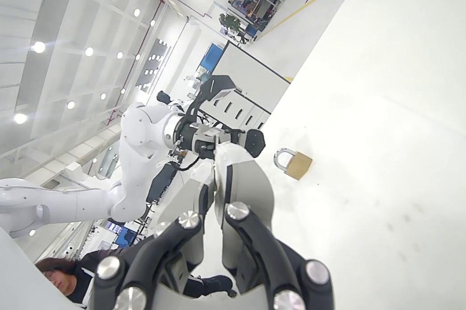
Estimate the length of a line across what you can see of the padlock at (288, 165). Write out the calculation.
Real span ~ 4.1 cm
Edge pixels: (285, 173), (296, 151)
Span in the image = sqrt((296 - 285)**2 + (173 - 151)**2) = 25 px
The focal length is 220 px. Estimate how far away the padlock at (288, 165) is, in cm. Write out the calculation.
Distance from the camera = focal length * real span / span in the image = 220 * 4.1 / 25 = 36.1 cm
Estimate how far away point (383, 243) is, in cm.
19.7
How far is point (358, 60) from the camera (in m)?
0.372
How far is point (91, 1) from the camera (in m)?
3.512
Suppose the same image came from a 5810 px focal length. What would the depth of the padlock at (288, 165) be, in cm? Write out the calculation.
Distance from the camera = focal length * real span / span in the image = 5810 * 4.1 / 25 = 952.8 cm
